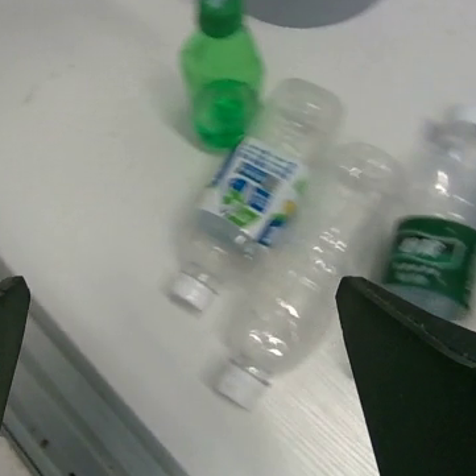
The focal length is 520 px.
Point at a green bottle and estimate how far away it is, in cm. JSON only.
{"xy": [220, 73], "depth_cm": 36.6}
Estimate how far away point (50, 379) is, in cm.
40.0
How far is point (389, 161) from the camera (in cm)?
44.1
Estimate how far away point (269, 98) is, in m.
0.408
